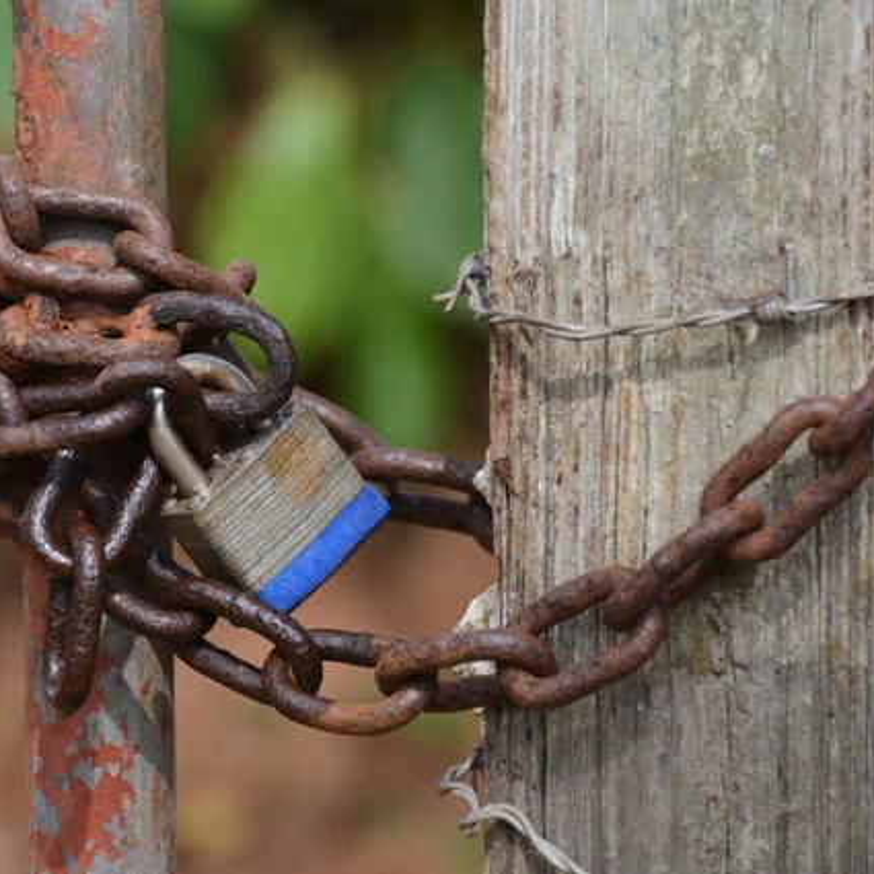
> Where along the depth axis is the padlock shackle at pixel [169, 434], counting from the camera? Give it in millimeters. No need to be exact. Reply in plain English.
Estimated at 622 mm.
> What's the depth to the padlock at pixel [264, 498]? Give it in millimeters. No need to be exact. Reply in plain English.
The camera is 636 mm from the padlock at pixel [264, 498].
> What distance separates the blue stripe on padlock at pixel [325, 552] from the camera? Give it in millimeters. No need to be exact. Reply in plain English.
643 mm or so.
> From the camera, how far is pixel [539, 114]? Give it in millimeters. No need to be exact. Reply in plain English.
It's 606 mm away.
> How far are the padlock at pixel [264, 498] and the padlock shackle at pixel [169, 434] from each other? Give it in millimeters. No need to be exact. Reply in plain English.
I'd say 32 mm.
> Camera-to-pixel [159, 589] range? Give it in millimeters. No need to be exact. Reply in plain English.
I'd estimate 634 mm.
> Pixel [305, 461] is how far from the camera? Give it in millimeters. No need to be exact. Reply in plain English.
The depth is 642 mm.
